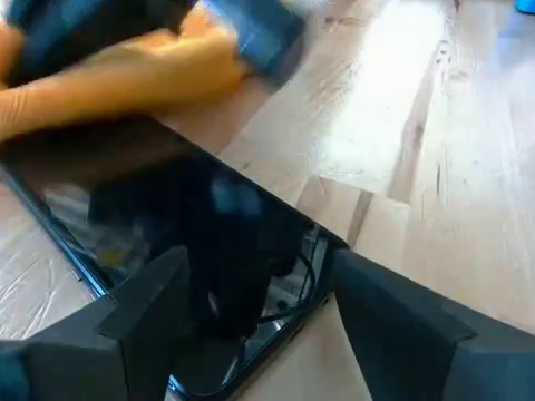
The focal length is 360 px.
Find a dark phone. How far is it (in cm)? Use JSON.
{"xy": [128, 194], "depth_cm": 14.3}
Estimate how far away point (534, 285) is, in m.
0.13
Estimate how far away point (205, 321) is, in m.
0.11
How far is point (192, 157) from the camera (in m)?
0.16
